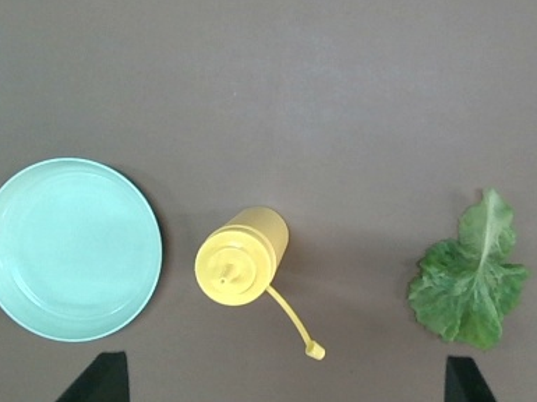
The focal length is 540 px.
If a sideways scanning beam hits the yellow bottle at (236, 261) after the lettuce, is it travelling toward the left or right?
Left.

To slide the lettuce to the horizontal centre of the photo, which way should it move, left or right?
Left.

